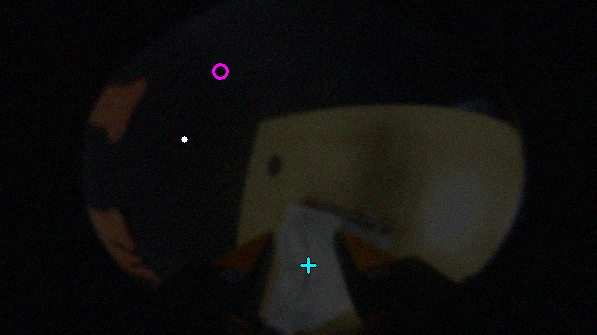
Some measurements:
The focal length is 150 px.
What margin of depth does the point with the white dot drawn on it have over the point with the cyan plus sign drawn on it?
about 3.5cm
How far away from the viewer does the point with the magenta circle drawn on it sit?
about 24.3cm
